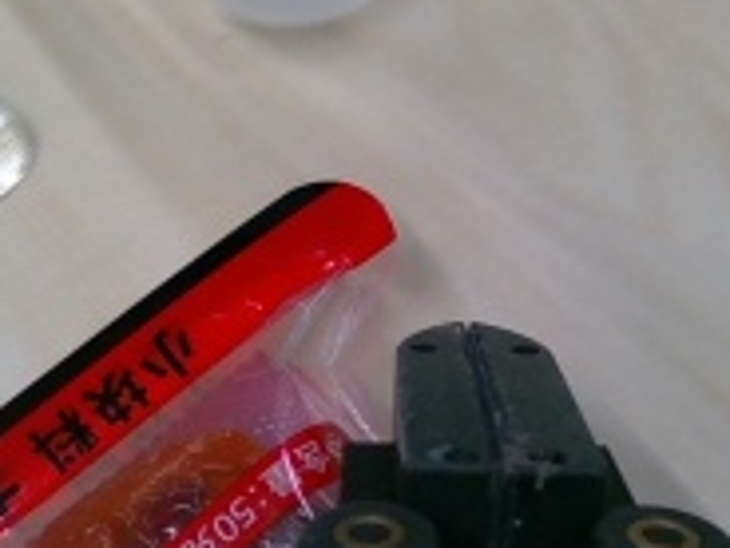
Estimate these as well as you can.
the spot at pixel (501, 363) depth (cm) ... 9.2
farther of the spot at pixel (291, 442) and the spot at pixel (57, 363) ... spot at pixel (57, 363)
estimated depth of the spot at pixel (402, 21) (cm) ... 16.1
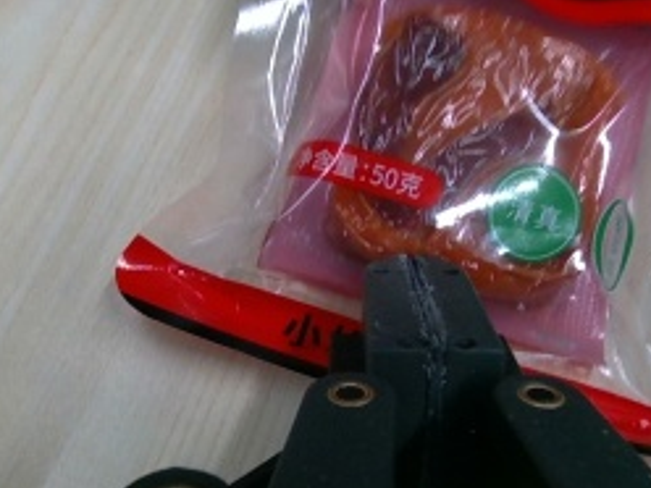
the spot at pixel (266, 27) depth (cm) ... 15.1
farther of the spot at pixel (106, 106) and the spot at pixel (179, 271) ... spot at pixel (106, 106)
estimated depth of the spot at pixel (518, 310) (cm) ... 9.7
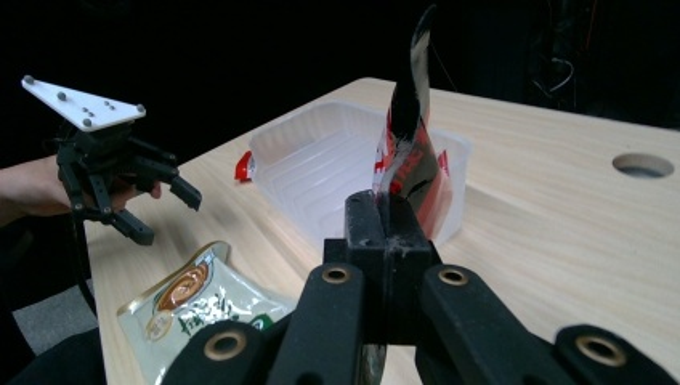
the spot at pixel (177, 210) depth (cm) ... 49.1
farther of the spot at pixel (212, 257) and the spot at pixel (403, 320) ... spot at pixel (212, 257)
estimated depth of the spot at pixel (648, 166) (cm) ... 36.3
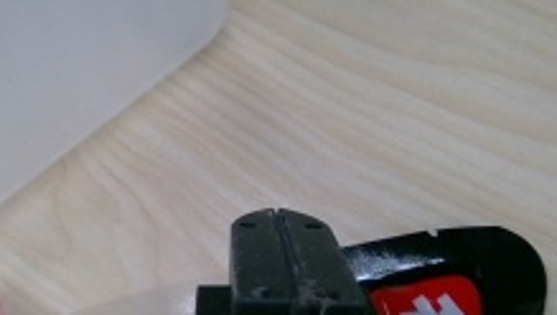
the spot at pixel (448, 138) depth (cm) ... 17.6
farther of the spot at pixel (258, 19) and the spot at pixel (525, 199) ... spot at pixel (258, 19)
estimated depth of the spot at pixel (209, 6) (cm) ... 18.1
